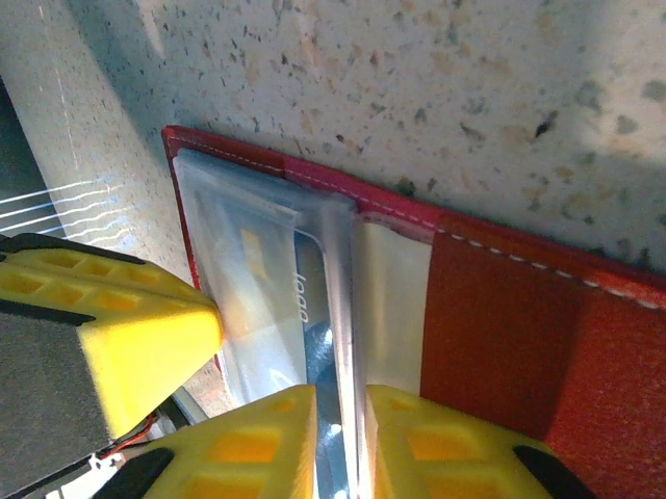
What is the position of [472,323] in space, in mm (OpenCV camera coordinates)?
(22, 11, 66)

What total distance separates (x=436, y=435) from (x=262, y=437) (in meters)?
0.03

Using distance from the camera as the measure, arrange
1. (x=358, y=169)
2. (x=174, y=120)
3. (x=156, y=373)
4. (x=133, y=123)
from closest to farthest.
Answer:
(x=358, y=169) < (x=156, y=373) < (x=174, y=120) < (x=133, y=123)

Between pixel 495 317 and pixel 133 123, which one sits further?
pixel 133 123

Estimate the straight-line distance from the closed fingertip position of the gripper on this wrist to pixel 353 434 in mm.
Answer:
11

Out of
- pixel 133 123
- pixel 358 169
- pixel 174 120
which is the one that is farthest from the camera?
pixel 133 123

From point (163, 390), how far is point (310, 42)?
9.9 centimetres

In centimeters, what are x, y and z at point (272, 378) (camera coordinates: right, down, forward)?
(-1.8, 3.5, 11.5)

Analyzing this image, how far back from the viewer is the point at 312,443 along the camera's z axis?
3.20 inches

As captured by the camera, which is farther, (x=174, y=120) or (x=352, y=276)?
(x=174, y=120)

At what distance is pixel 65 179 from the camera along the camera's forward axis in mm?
361

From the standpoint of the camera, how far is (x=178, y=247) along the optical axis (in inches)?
7.07

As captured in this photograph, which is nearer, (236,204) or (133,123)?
(236,204)

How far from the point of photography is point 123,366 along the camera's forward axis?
0.342 ft

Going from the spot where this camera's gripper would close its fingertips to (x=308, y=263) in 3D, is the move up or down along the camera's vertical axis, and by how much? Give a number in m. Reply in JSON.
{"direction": "up", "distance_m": 0.033}

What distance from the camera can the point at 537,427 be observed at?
0.06 metres

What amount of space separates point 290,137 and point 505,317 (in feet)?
0.19

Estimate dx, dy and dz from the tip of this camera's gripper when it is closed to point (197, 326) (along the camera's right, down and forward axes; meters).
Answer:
(-0.042, -0.013, 0.028)

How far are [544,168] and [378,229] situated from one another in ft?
0.10

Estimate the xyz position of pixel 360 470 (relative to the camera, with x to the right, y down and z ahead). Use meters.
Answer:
(0.007, 0.056, 0.104)

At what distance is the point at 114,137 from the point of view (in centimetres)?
19.3

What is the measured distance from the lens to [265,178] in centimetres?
9.2

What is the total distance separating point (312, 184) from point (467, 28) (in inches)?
1.64

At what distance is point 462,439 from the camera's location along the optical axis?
69mm

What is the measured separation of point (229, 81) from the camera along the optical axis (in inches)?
3.92

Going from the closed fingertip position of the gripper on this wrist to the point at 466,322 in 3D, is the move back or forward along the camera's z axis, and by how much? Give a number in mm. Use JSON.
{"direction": "back", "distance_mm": 27}

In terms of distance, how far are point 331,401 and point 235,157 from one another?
6.5cm
